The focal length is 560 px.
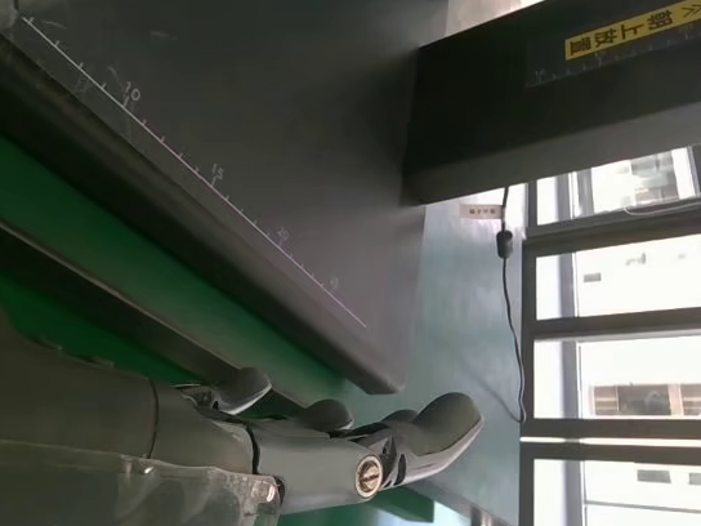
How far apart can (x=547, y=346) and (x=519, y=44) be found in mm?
2579

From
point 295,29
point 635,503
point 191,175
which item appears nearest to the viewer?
point 191,175

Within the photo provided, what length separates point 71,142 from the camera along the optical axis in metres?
0.200

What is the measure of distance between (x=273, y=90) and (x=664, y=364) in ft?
9.017

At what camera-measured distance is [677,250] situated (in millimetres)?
2810

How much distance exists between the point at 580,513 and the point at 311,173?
2.538 metres

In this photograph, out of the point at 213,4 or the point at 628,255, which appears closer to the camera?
the point at 213,4

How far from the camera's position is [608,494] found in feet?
7.733

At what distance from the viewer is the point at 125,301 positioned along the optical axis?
0.237 m

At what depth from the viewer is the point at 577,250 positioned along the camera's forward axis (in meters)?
2.999

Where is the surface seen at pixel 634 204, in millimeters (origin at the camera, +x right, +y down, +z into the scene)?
(1556, -321, 3088)

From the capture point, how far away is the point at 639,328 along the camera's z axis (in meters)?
2.632

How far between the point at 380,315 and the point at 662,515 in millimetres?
2473

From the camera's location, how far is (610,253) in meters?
2.944

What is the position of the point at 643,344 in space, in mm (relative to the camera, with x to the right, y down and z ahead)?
(1372, 385, 2626)

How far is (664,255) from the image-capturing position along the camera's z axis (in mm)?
2822

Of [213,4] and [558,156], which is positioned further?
[558,156]

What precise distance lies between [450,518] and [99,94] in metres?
0.517

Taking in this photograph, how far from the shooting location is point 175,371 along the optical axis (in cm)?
28.4

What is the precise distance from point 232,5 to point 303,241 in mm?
121

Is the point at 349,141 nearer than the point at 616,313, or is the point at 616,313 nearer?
the point at 349,141

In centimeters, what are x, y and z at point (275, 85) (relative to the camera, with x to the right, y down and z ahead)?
(-4.0, -9.2, 28.9)

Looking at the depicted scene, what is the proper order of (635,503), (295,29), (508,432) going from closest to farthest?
(295,29), (508,432), (635,503)
